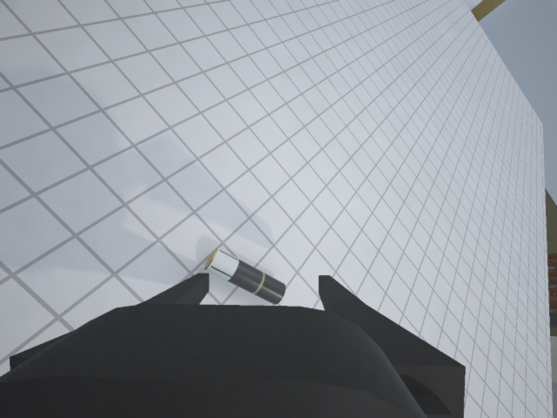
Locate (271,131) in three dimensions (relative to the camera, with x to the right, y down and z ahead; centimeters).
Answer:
(-0.6, -6.4, 20.5)

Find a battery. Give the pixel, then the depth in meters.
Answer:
(244, 276), 0.144 meters

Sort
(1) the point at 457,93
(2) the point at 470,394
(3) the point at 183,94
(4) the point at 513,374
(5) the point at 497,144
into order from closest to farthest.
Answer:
1. (3) the point at 183,94
2. (2) the point at 470,394
3. (4) the point at 513,374
4. (1) the point at 457,93
5. (5) the point at 497,144

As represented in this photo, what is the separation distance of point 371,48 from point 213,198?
32.5cm

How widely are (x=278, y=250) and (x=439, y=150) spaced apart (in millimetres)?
315

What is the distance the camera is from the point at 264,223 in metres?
0.176

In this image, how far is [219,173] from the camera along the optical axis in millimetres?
170

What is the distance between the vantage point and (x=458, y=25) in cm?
61.5

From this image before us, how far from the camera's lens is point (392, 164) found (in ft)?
0.927

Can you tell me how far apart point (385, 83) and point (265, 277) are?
12.37 inches

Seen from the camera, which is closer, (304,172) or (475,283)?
(304,172)

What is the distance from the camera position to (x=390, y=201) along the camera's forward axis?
0.260m

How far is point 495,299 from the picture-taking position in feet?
1.028

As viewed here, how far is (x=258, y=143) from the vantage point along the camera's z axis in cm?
19.4

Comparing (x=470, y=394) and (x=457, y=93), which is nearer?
(x=470, y=394)

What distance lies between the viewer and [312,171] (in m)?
0.215

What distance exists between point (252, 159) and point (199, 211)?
0.058m

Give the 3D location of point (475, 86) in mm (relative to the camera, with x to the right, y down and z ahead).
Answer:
(428, -266, 539)
